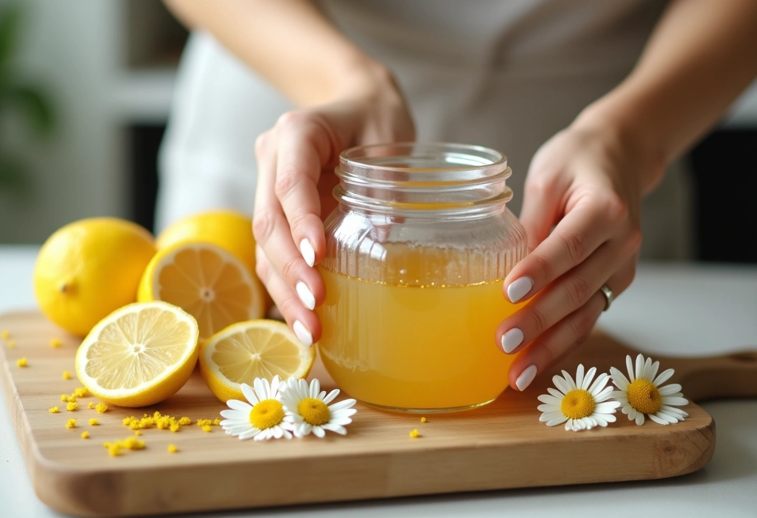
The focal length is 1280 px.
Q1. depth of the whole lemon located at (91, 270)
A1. I'd estimate 0.66 m.

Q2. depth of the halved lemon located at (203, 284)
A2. I'd estimate 0.66 m.

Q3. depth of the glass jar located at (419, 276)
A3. I'd estimate 0.56 m.

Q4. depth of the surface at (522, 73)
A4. I'd estimate 0.85 m.

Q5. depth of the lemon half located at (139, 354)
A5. I'd estimate 0.59 m.

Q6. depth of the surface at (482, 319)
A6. I'd estimate 0.57 m.

